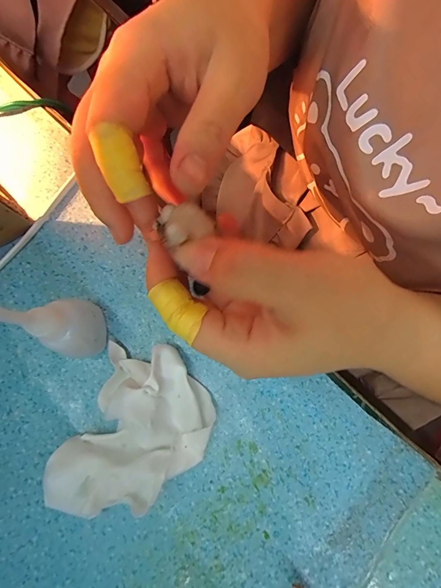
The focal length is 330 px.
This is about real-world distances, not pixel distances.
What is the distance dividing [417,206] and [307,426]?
0.140 metres

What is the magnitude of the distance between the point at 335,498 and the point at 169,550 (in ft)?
0.340

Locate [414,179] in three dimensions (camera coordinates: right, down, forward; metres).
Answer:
(0.098, -0.058, 0.165)

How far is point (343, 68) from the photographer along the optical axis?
17.0 centimetres

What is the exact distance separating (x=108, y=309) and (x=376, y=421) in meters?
0.187

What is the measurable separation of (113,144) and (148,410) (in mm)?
137

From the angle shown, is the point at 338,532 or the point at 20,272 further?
the point at 20,272

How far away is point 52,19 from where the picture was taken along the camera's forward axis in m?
0.510

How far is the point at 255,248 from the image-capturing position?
125 mm

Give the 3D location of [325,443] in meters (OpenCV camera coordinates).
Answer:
(0.065, 0.093, 0.205)

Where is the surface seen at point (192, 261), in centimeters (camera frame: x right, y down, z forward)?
(-1.1, -1.3, 13.4)

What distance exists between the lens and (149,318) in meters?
0.220

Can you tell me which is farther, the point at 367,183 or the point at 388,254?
the point at 388,254

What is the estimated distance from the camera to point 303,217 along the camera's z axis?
31.2 cm

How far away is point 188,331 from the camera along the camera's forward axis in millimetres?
144

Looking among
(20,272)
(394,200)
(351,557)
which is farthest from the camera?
(20,272)

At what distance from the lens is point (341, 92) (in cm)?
17.2

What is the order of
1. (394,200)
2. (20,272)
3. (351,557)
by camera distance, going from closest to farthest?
1. (394,200)
2. (351,557)
3. (20,272)

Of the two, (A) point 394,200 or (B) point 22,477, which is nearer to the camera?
(A) point 394,200

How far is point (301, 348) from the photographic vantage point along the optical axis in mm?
136

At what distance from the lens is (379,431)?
205 millimetres

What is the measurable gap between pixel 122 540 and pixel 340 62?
0.296 m

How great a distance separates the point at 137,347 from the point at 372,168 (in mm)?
173
